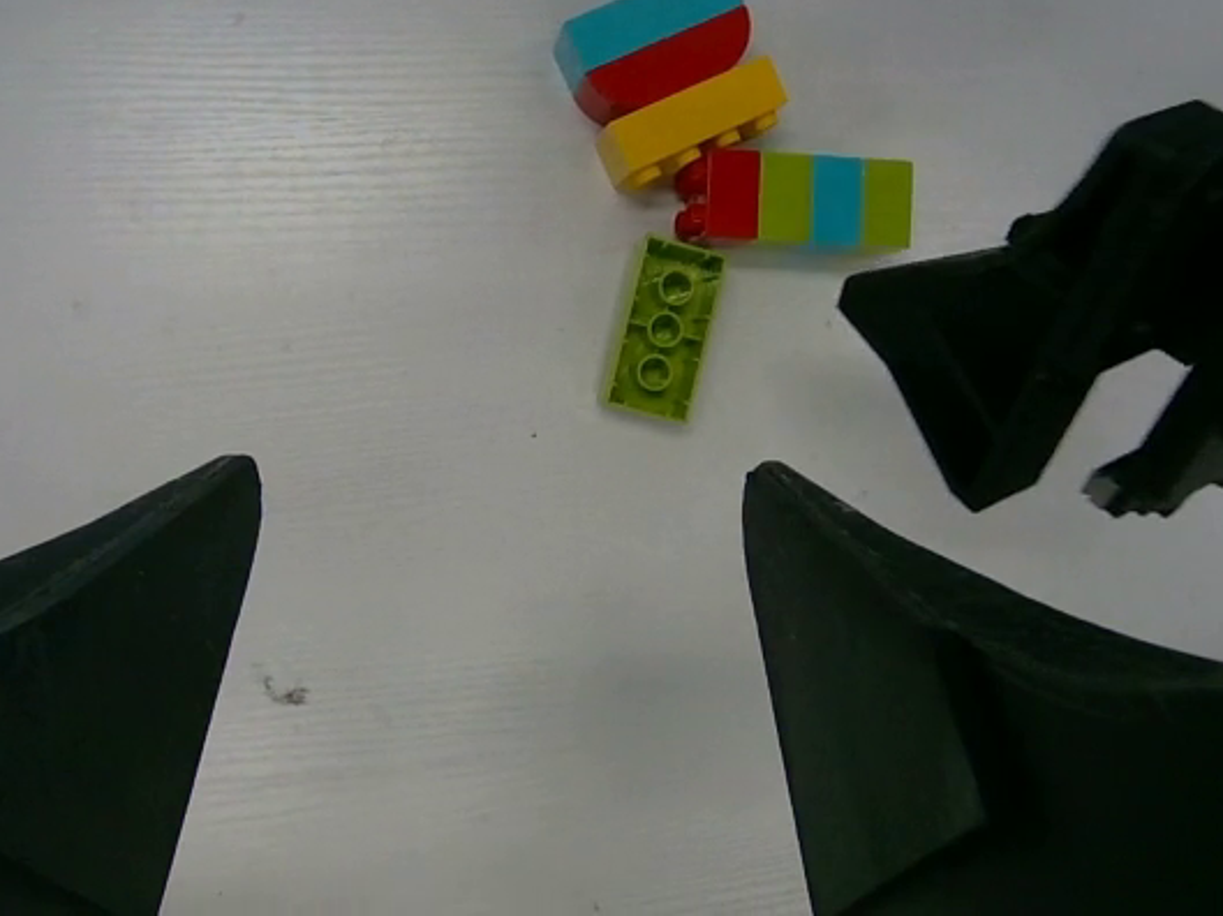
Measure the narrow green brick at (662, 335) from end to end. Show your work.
Actual size ≈ 6.3 cm
Edges: (644, 412), (684, 243)
Apparent size = √((684 − 644)² + (412 − 243)²) = 174 px
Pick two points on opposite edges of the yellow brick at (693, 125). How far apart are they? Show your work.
Actual size ≈ 2.1 cm
Edges: (678, 93), (704, 147)
Apparent size = √((704 − 678)² + (147 − 93)²) = 60 px
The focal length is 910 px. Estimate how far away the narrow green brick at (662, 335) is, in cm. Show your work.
Distance = focal length × actual size / apparent size = 910 × 6.3 / 174 = 32.9 cm
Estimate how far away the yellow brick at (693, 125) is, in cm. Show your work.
Distance = focal length × actual size / apparent size = 910 × 2.1 / 60 = 31.9 cm
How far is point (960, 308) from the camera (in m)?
0.227
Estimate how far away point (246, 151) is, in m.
0.330
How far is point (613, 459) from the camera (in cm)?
34.4
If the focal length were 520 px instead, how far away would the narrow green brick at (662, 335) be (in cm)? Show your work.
Distance = focal length × actual size / apparent size = 520 × 6.3 / 174 = 18.8 cm
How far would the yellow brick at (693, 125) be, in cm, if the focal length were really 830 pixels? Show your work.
Distance = focal length × actual size / apparent size = 830 × 2.1 / 60 = 29.1 cm
